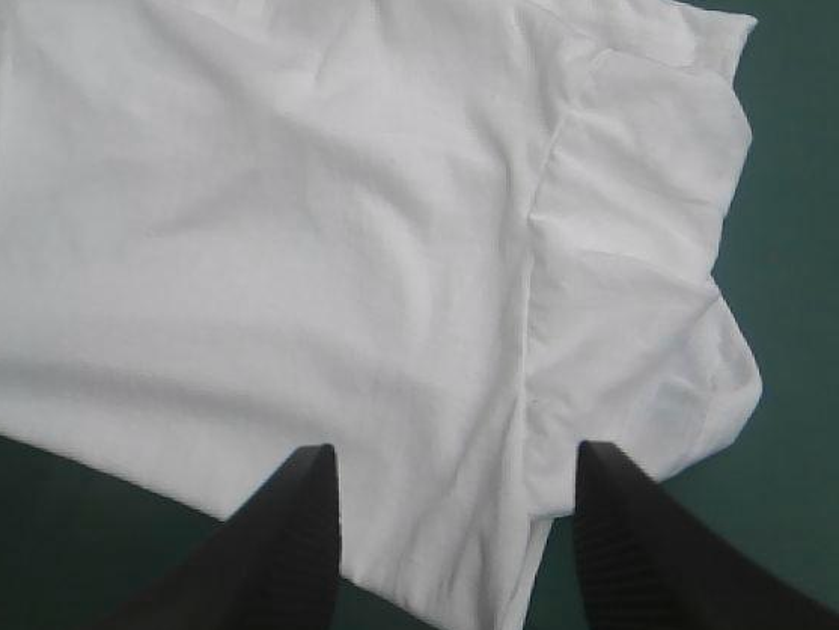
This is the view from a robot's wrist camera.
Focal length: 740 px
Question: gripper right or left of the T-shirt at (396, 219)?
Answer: right

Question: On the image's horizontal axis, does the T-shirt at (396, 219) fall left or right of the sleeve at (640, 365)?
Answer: left

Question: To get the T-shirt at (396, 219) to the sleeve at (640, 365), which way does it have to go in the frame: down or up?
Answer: down

